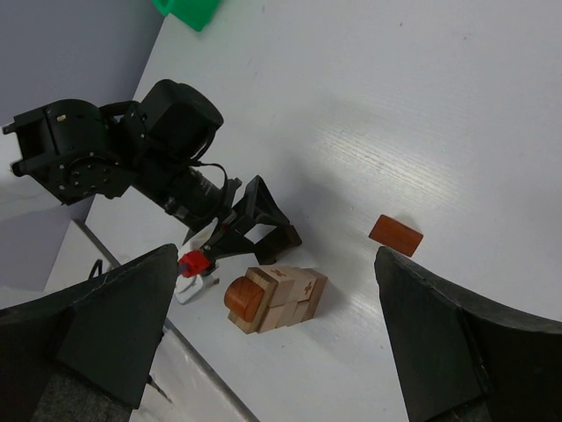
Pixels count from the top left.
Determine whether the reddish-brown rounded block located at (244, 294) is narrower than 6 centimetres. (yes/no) Yes
